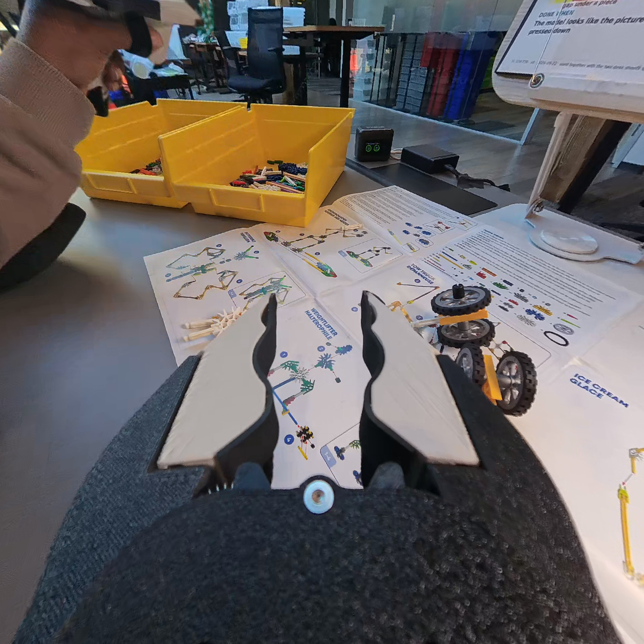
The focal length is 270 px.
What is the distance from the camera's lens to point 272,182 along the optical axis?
1.614 ft

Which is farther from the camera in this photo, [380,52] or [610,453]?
[380,52]

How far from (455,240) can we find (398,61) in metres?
5.90

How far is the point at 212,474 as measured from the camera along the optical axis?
61 millimetres

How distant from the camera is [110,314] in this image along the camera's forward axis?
275 millimetres

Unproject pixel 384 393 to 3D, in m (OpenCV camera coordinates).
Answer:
(0.018, 0.021, 0.078)

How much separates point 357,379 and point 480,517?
0.557 ft

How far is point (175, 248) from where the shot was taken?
1.190 ft

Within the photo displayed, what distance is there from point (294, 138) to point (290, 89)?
4.12 m

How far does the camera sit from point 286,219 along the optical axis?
1.297ft

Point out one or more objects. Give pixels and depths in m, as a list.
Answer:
- grey table (69,348): 0.245 m
- instruction sheet (348,265): 0.332 m

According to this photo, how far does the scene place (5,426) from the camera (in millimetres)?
196

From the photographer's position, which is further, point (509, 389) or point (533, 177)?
point (533, 177)

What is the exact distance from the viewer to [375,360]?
0.10 metres

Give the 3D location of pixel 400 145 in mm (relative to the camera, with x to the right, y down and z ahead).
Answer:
(914, -2066, 3154)

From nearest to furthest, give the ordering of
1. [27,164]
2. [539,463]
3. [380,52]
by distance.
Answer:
[539,463], [27,164], [380,52]

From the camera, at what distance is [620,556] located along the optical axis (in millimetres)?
144

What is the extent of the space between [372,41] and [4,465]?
6736mm
